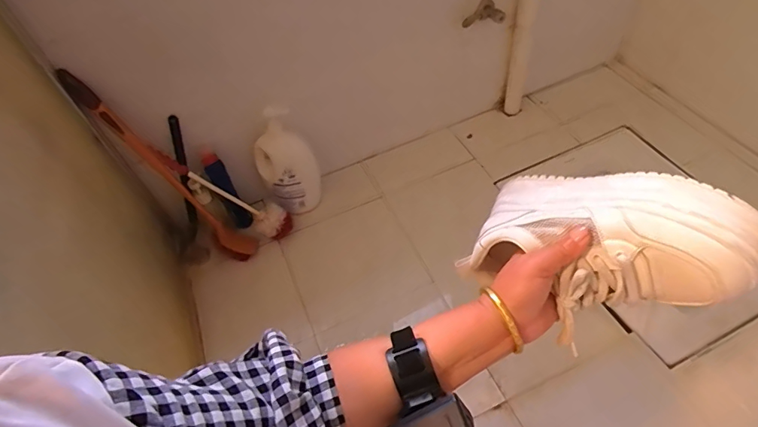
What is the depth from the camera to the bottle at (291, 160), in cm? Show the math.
Edge pixels: (263, 111), (315, 207)
Actual size across the view: about 27.9 cm
Size in pixels = sqrt((315 - 263)^2 + (207 - 111)^2) = 109 px
Focal length: about 450 px
Depth = focal length * actual size / size in pixels = 450 * 27.9 / 109 = 115.2 cm
